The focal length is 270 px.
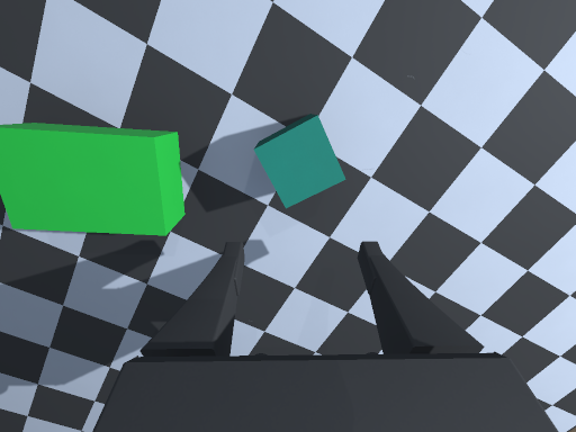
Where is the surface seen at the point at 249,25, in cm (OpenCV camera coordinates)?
(-2.1, -10.3, 14.3)

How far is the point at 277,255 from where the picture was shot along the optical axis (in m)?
0.198

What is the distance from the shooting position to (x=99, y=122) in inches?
6.29

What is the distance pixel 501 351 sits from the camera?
0.241 m

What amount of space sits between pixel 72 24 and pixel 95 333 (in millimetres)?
220

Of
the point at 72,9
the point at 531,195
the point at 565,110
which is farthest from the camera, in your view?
the point at 531,195

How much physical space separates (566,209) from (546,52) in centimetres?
10.9

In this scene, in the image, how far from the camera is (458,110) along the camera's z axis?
162 mm

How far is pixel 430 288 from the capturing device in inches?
8.36

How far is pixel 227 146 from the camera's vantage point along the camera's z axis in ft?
0.548

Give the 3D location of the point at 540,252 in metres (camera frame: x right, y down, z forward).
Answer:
(0.192, 0.028, 0.202)

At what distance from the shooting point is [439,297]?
0.709ft

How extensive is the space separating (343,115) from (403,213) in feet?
0.263

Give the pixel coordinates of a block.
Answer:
[299,160]

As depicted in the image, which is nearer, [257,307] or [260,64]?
[260,64]

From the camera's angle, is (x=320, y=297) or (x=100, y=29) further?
(x=320, y=297)

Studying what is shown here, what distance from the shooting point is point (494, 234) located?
7.69 inches

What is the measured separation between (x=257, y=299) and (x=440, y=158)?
6.58 inches
